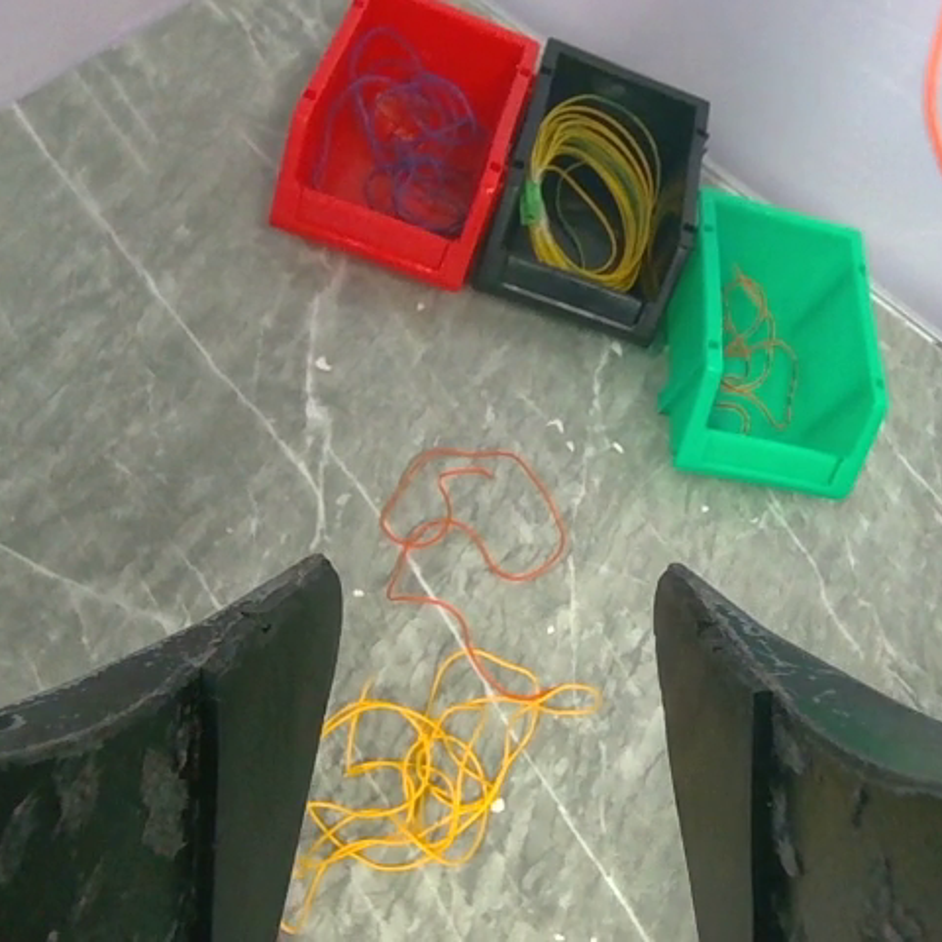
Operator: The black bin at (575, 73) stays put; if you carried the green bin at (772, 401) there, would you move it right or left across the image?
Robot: left
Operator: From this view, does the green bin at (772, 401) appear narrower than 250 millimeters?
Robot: yes
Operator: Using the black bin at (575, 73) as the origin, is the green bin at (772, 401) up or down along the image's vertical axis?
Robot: down
